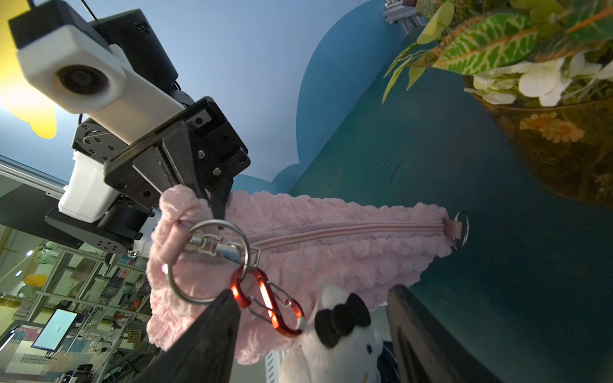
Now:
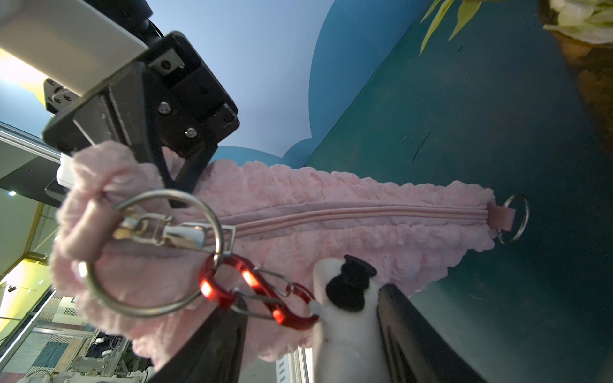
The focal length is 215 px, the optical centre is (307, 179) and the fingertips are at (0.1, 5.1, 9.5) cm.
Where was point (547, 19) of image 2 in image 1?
[468, 82]
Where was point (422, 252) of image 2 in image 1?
[398, 259]
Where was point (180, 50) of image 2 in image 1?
[210, 110]
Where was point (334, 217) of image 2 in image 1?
[328, 235]
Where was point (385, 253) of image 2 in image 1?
[369, 261]
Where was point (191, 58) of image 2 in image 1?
[217, 115]
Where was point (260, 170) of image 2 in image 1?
[268, 198]
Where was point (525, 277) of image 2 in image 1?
[479, 281]
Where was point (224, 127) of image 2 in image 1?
[238, 165]
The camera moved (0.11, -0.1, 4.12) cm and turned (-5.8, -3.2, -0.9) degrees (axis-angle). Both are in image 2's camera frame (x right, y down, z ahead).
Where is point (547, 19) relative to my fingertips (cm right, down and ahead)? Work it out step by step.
In image 1: (468, 82)
Lens distortion: small
With the camera's turn undone = (468, 82) rotated by (5.8, 3.2, 0.9) degrees = (499, 52)
Shift in x = 499 - 547 = -48 px
Pixels from centre = 499 - 307 = 192 px
Depth = (focal length · move right - pixels from centre · move ahead) / shift = (215 · 0.11 - 192 · 4.12) / (-48) = (23.65 - 791.04) / (-48) = -767.39 / (-48) = 16.0 cm
Right of the camera ≈ 18.0 cm
Down from the camera ≈ -11.1 cm
Offset = (right, down, depth) - fingertips = (18.0, -11.1, 16.0) - (0.1, 5.1, 9.5) = (17.9, -16.2, 6.5) cm
Between the fingers? no
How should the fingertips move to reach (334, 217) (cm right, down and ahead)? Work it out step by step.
In image 1: (328, 235)
Lens distortion: small
With the camera's turn undone = (328, 235) rotated by (5.8, 3.2, 0.9) degrees = (339, 213)
Shift in x = 339 - 334 = 5 px, too small to triangulate
Estimated depth ≈ 14.1 cm
Right of the camera ≈ 1.8 cm
Down from the camera ≈ 2.3 cm
Offset = (right, down, depth) - fingertips = (1.8, 2.3, 14.1) - (0.1, 5.1, 9.5) = (1.7, -2.8, 4.6) cm
Between the fingers? no
